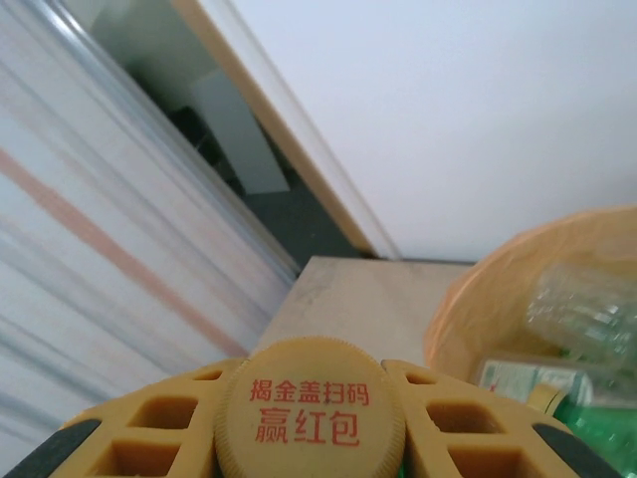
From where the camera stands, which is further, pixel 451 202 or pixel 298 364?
pixel 451 202

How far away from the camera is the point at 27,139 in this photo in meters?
0.66

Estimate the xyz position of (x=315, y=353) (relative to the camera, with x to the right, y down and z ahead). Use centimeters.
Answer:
(0.0, 2.1, 7.1)

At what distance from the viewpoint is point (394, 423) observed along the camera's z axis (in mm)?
61

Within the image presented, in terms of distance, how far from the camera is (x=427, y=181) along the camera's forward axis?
65.1 centimetres

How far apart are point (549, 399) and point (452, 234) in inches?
19.89

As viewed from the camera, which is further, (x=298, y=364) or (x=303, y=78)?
(x=303, y=78)

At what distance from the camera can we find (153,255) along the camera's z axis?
81.4 centimetres

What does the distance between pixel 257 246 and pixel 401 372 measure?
3.002ft

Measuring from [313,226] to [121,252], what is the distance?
2.07 meters

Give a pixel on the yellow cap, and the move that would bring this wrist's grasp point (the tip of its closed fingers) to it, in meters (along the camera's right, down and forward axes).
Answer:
(311,402), offset (-0.002, -0.007, -0.031)

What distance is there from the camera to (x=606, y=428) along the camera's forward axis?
0.22 m

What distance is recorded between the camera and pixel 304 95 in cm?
64.7

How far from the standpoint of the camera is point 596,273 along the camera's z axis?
0.28 meters

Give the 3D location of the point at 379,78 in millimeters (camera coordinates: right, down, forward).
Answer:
(88, -220, 543)

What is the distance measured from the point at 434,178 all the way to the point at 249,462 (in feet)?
2.06

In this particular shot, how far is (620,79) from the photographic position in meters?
0.39
